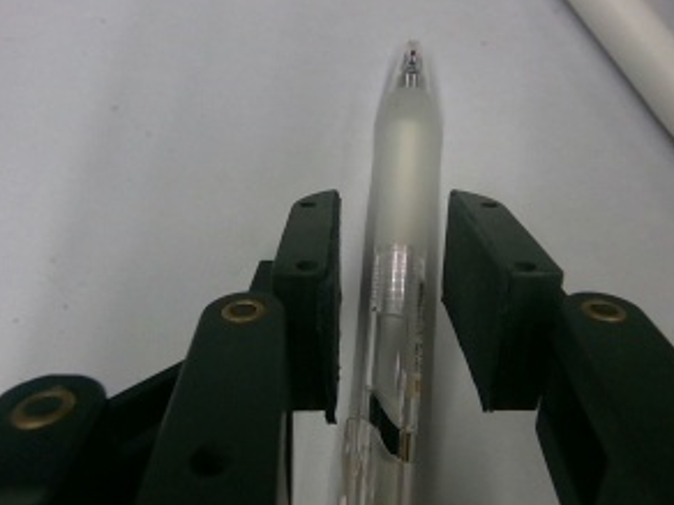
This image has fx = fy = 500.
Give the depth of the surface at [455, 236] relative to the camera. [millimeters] 95 mm
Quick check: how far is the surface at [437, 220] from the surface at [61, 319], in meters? 0.090 m
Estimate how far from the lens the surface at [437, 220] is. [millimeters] 109 mm
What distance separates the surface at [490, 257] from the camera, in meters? 0.077 m
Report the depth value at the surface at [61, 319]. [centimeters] 11.9 cm
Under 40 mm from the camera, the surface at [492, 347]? no
